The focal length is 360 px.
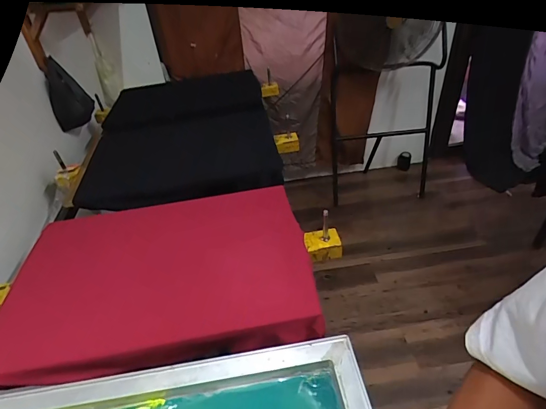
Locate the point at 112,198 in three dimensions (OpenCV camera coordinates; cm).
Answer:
(-58.3, -2.1, 130.0)

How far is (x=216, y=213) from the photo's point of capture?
83.4 centimetres

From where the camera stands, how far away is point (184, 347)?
62.4 cm

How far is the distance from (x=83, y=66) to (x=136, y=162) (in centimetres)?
63.0

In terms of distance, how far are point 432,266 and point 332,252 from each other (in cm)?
121.6

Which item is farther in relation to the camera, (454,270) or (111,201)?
(454,270)

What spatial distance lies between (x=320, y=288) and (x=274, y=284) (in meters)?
1.045

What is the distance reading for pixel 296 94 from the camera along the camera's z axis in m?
1.729

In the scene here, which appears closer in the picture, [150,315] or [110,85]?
[150,315]

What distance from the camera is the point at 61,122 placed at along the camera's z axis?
1.333 m

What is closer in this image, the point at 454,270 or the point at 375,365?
the point at 375,365

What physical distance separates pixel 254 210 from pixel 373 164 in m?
1.782

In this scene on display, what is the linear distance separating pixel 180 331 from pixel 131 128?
864mm

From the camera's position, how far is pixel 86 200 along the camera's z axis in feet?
4.398

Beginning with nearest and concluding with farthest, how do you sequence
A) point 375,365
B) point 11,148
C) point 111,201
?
point 11,148, point 111,201, point 375,365

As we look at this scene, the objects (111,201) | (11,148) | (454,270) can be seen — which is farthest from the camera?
(454,270)

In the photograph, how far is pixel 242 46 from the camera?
1.703m

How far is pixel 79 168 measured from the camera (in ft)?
3.708

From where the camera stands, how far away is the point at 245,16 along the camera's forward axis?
1.604m

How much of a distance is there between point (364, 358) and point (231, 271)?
976 mm

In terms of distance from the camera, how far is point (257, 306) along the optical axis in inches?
26.68

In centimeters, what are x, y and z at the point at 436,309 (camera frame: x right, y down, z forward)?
(73.7, 47.5, 161.2)

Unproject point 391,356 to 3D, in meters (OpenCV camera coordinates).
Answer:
(0.480, 0.615, 1.440)
